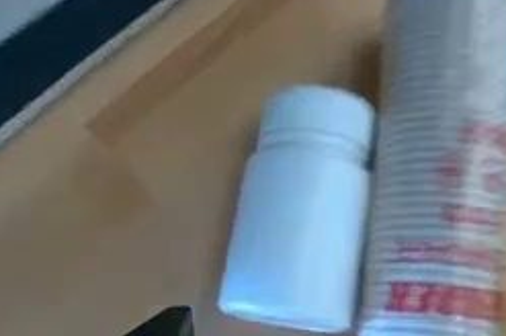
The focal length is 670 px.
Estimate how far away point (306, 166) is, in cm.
20.1
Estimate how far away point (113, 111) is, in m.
0.23
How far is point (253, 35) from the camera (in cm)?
24.1
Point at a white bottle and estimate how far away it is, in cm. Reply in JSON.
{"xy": [304, 195], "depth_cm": 19.9}
